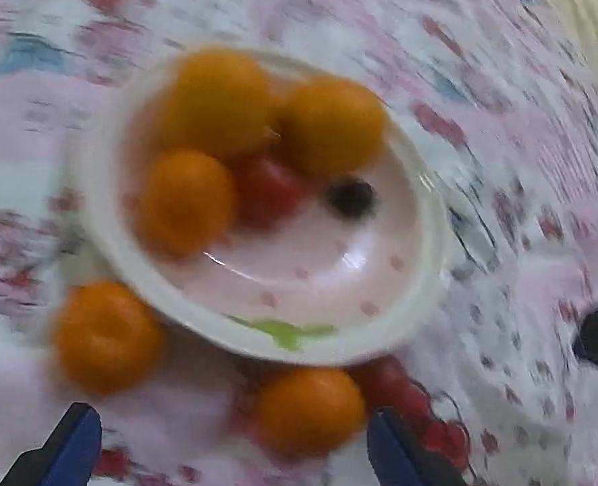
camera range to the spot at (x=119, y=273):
14 cm
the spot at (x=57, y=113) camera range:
18 cm
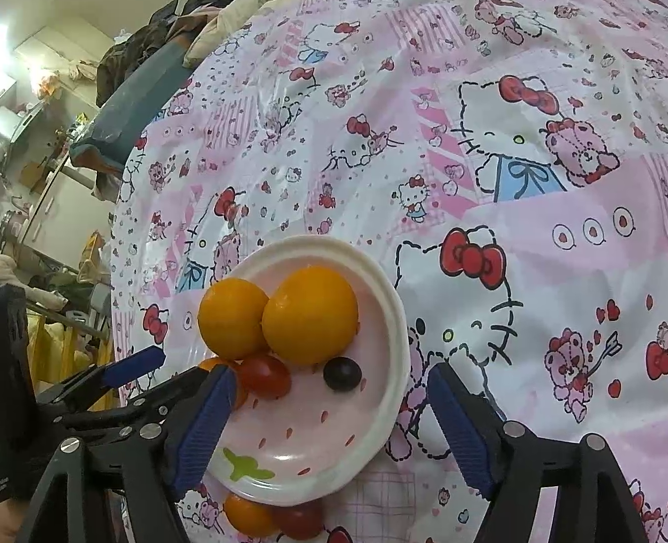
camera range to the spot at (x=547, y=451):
6 cm
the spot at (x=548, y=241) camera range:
15 cm
